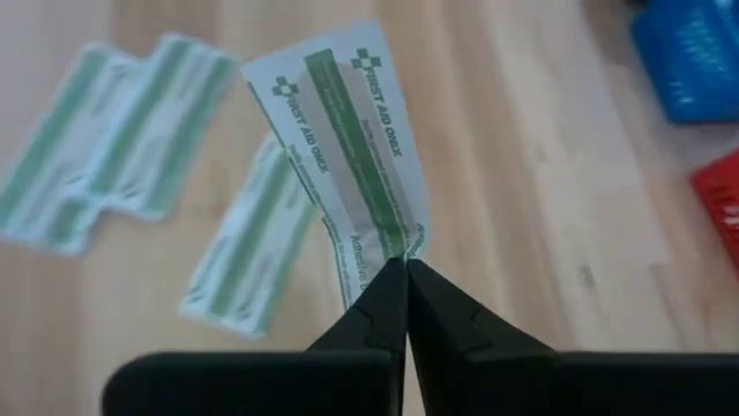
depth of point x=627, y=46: 11.5 inches
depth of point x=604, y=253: 8.7 inches
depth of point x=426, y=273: 3.8 inches
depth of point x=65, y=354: 5.2 inches
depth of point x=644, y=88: 11.1 inches
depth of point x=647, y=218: 9.5 inches
